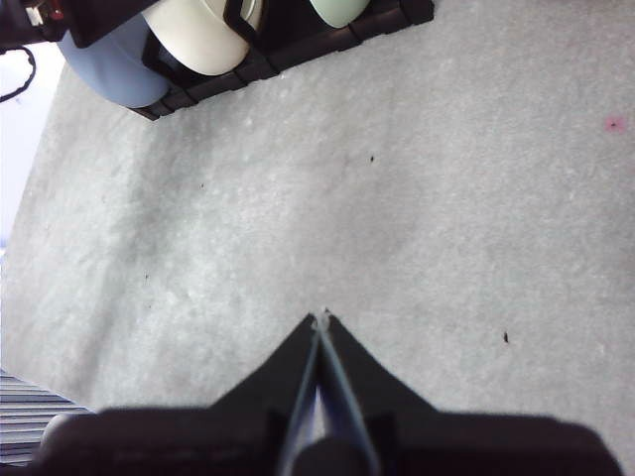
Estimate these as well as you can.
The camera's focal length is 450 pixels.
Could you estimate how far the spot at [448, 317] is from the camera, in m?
0.281 metres
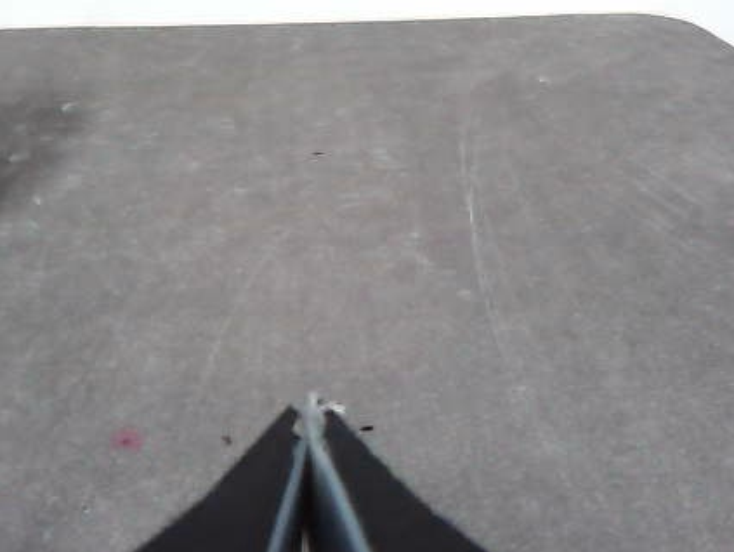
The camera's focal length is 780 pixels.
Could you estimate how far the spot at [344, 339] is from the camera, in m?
0.340 metres
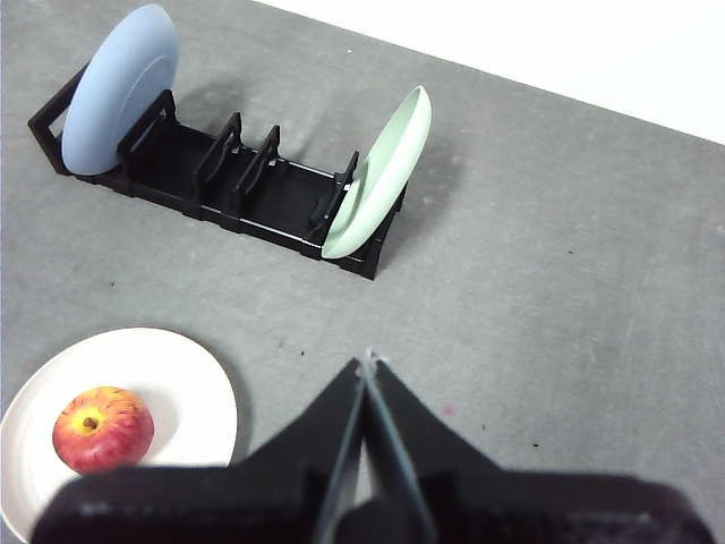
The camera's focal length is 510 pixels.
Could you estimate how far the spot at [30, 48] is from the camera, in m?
0.715 metres
